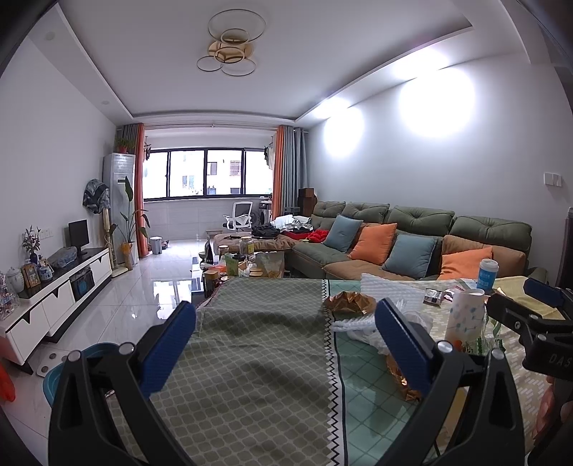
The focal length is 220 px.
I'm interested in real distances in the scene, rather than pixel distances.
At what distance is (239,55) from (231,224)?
306.6 centimetres

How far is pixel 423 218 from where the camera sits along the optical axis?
5.274ft

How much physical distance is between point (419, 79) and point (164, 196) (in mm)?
5077

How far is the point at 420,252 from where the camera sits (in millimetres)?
1435

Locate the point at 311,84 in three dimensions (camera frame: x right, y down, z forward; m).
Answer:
(0.298, -1.968, 2.299)

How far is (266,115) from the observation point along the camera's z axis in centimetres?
334.6

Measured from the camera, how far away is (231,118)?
327.1 centimetres

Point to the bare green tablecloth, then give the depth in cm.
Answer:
(250,358), 22.5 cm

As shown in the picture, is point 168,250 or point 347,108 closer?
point 347,108

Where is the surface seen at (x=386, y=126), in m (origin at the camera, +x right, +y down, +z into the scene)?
(1.183, -1.338, 2.193)

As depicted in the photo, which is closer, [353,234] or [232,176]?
[353,234]

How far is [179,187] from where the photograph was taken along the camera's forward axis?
14.715ft

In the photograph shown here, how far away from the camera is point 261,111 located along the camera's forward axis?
10.477ft

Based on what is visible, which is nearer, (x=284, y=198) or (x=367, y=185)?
(x=367, y=185)

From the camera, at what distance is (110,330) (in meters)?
1.18

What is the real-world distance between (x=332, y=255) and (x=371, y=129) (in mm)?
1728

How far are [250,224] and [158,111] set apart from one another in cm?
273.6

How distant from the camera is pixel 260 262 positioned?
48.64 inches
